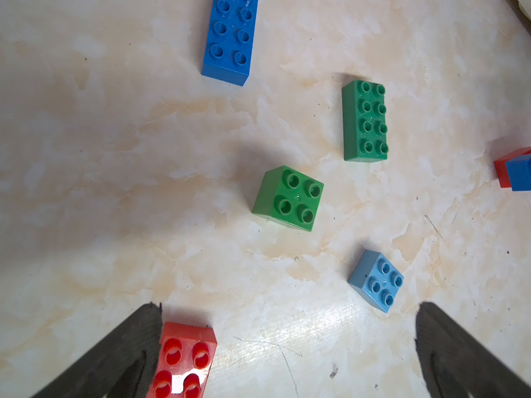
If x-coordinates increased from the right edge toward the left edge, would the small green brick at pixel [288, 196] have a higher x-coordinate than the light blue square brick at pixel [376, 279]?
(a) yes
(b) no
-> (a) yes
If the small green brick at pixel [288, 196] drifted to the right in the image and the light blue square brick at pixel [376, 279] didn't move, would the two get closer horizontally?
(a) yes
(b) no
-> (a) yes
If you read the image row by row starting at the top edge, which of the light blue square brick at pixel [376, 279] or the small green brick at pixel [288, 196] comes up first?
(a) the small green brick
(b) the light blue square brick
-> (a) the small green brick
